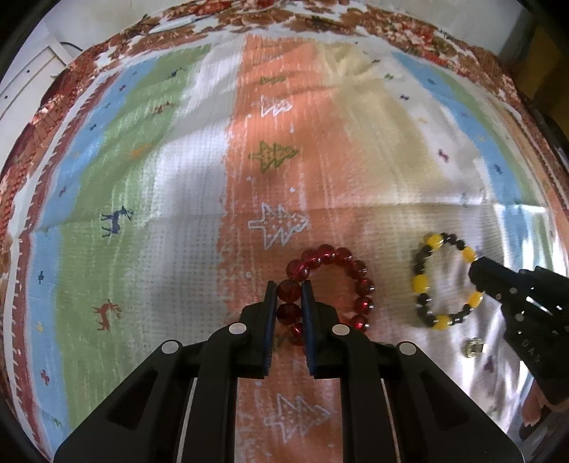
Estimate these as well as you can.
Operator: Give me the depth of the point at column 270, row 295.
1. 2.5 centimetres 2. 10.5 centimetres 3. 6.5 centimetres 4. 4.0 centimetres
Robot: 2
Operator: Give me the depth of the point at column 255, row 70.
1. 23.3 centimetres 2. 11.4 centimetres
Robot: 1
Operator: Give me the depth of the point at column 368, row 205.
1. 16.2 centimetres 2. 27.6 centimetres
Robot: 1
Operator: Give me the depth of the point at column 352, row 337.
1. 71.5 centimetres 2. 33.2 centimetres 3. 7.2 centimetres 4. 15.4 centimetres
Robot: 3
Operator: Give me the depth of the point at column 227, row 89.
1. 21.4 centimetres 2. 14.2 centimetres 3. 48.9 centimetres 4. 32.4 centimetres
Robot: 1
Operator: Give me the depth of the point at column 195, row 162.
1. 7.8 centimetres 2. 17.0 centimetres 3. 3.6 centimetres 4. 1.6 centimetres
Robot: 2
